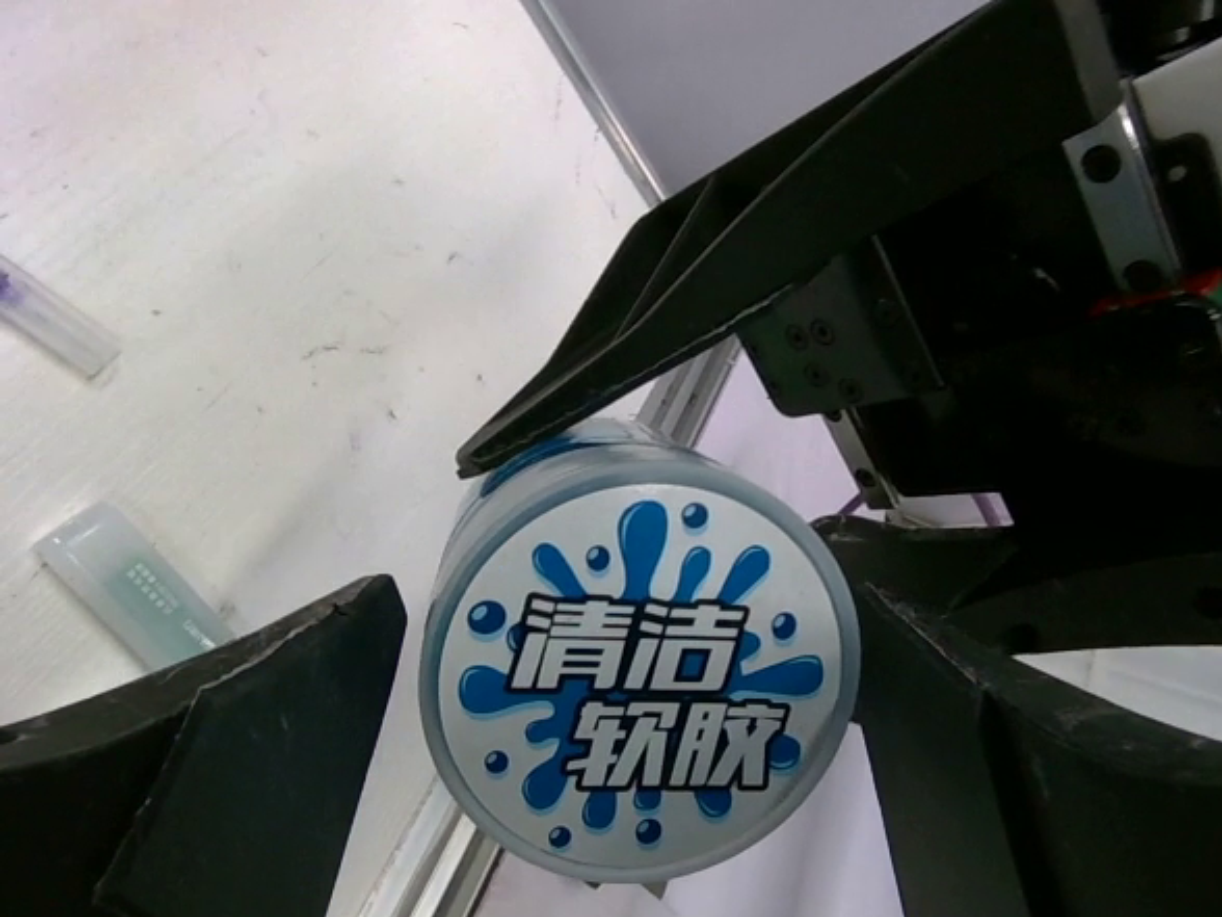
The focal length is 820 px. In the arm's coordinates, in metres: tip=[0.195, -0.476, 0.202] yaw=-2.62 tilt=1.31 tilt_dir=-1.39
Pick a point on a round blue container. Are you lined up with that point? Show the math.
Round blue container: pixel (639, 664)
Going straight down, the gripper lands at: (188, 649)
Offset right in the image: about -0.022 m, ignoring height (the point only appears right of the landing spot because of the viewpoint)
Offset up in the image: about -0.014 m
Image right, in the arm's axes = (cos(yaw), sin(yaw)) = (cos(-2.62), sin(-2.62)) = (-0.867, -0.498)
Image up, in the arm's axes = (-sin(yaw), cos(yaw)) = (0.498, -0.867)
Move = offset right * image right + offset up * image up = -0.022 * (-0.867, -0.498) + (-0.014) * (0.498, -0.867) = (0.012, 0.023) m
New position = tip + move = (0.195, -0.476) + (0.012, 0.023) = (0.207, -0.453) m
Distance to move = sqrt(0.012^2 + 0.023^2) = 0.026 m
Lined up (within 0.02 m)? 0.026 >= 0.02, so no
